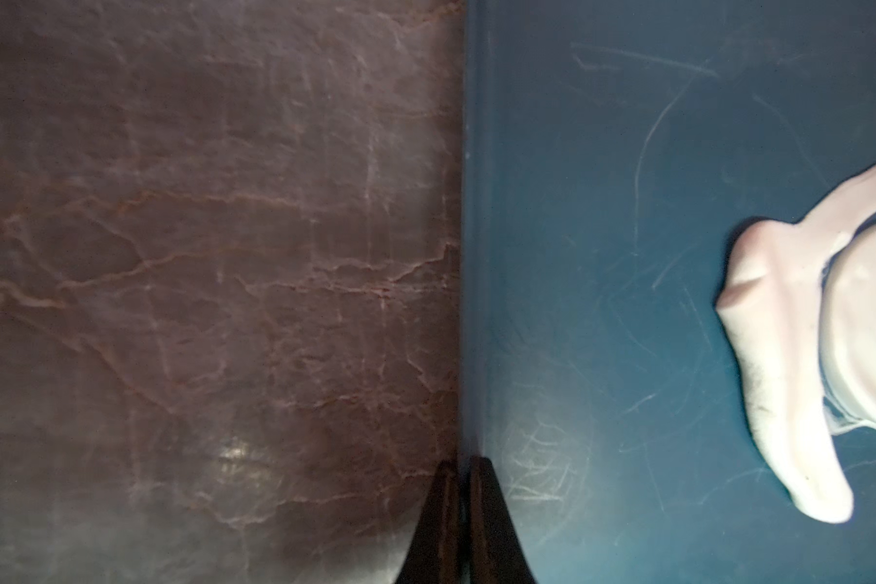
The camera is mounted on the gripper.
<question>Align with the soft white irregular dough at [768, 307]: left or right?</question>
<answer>My answer: right.</answer>
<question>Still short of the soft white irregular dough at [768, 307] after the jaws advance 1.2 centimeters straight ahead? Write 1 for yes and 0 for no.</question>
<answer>1</answer>
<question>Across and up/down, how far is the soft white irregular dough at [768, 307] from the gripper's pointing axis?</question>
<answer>The gripper should go 9.7 centimeters to the right and 3.6 centimeters up.</answer>
